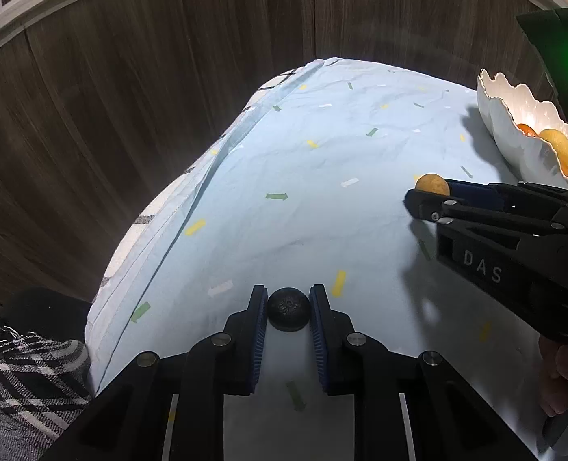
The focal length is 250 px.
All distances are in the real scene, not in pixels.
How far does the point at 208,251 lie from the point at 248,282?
32 millimetres

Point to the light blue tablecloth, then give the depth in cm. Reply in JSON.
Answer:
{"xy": [291, 180], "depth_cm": 17.3}

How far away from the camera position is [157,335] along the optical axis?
0.11 m

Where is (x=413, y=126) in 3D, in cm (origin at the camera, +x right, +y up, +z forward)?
(13.3, 10.8, 21.6)

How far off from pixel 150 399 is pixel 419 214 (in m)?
0.16

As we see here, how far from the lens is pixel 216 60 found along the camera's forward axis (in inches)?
23.11

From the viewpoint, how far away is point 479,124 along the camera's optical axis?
8.94 inches

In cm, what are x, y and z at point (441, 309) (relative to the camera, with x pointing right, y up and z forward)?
(8.9, -4.5, 11.6)

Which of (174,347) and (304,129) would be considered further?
(304,129)

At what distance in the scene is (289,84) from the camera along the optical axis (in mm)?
254

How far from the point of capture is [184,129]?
698 millimetres

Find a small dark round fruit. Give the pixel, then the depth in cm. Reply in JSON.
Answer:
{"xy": [288, 310], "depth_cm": 11.0}

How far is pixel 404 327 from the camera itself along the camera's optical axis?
0.11 m

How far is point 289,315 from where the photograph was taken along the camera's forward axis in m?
0.11

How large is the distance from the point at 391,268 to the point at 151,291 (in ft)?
0.46

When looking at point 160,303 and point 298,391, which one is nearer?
point 298,391

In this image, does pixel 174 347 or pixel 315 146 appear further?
pixel 315 146

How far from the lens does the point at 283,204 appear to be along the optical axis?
16.1 centimetres

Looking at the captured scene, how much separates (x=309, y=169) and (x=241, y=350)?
13.8 centimetres
